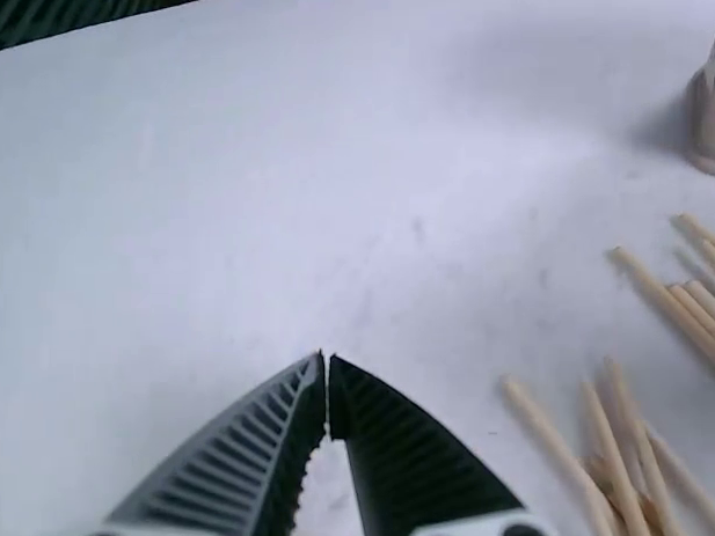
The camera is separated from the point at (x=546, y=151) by 248 mm.
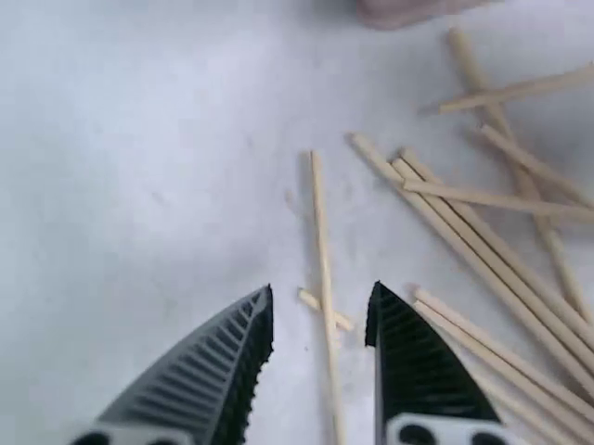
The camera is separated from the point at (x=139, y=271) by 213 mm.
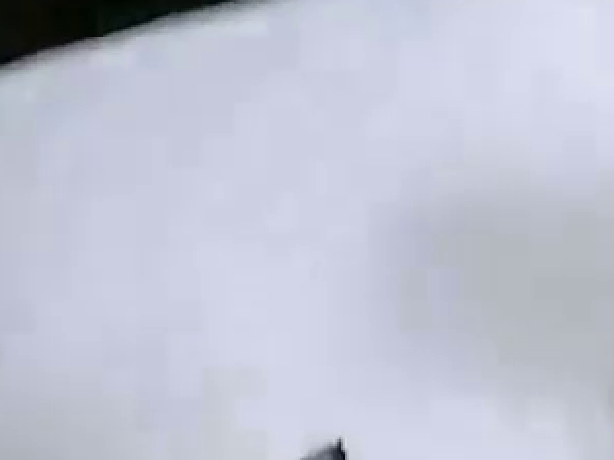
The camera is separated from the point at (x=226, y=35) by 408 mm.
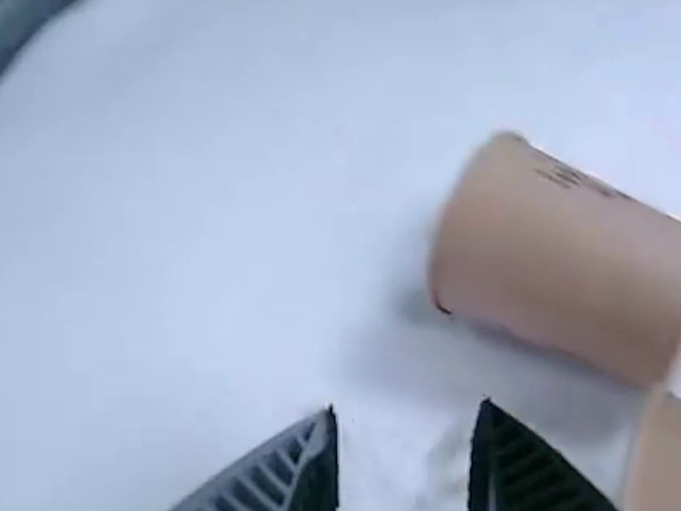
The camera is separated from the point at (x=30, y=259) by 369 mm.
